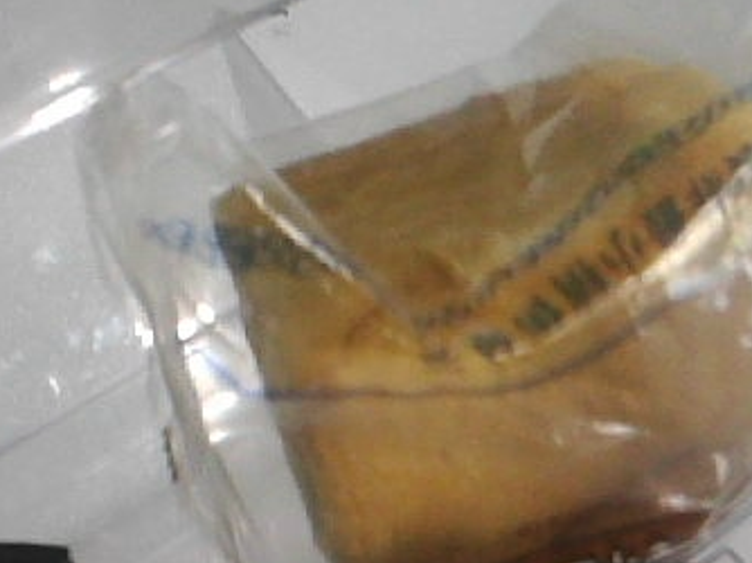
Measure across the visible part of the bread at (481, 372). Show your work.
Actual span ≈ 7.1 cm
Edge pixels: (285, 440), (747, 281)
Span in the image = √((747 − 285)² + (440 − 281)²) = 489 px
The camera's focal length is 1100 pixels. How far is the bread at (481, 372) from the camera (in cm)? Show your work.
Depth = focal length × actual span / span in the image = 1100 × 7.1 / 489 = 16.0 cm
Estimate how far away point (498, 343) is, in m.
0.146
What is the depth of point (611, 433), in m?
0.150
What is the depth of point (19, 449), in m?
0.311
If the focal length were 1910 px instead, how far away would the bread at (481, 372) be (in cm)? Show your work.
Depth = focal length × actual span / span in the image = 1910 × 7.1 / 489 = 27.7 cm
